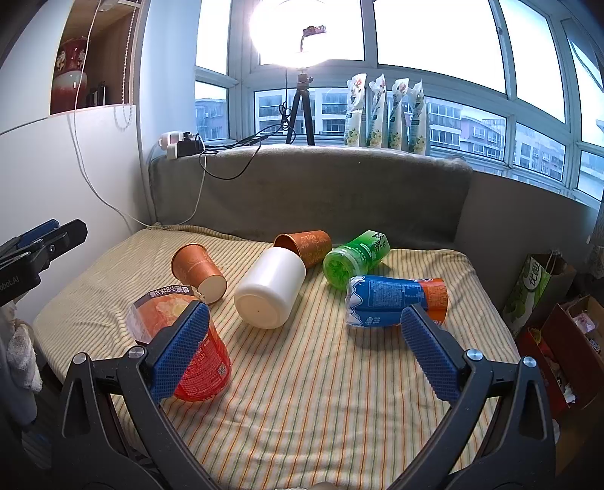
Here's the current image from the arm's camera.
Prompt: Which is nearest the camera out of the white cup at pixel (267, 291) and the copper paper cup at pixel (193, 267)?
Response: the white cup

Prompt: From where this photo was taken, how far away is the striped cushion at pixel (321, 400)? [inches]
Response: about 7.2 in

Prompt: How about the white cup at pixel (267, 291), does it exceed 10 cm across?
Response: no

